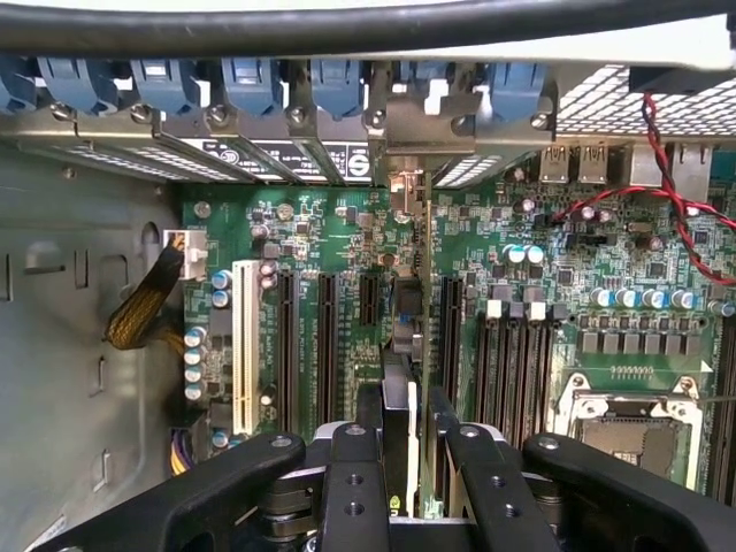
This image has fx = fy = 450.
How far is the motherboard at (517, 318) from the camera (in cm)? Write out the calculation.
True span ≈ 27.3 cm
Endpoints: (185, 292), (721, 334)
Span in the image = √((721 - 185)² + (334 - 292)²) = 538 px
Depth = focal length × true span / span in the image = 450 × 27.3 / 538 = 22.8 cm
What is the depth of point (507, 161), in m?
0.139
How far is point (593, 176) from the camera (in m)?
0.207
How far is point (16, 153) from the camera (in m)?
0.130
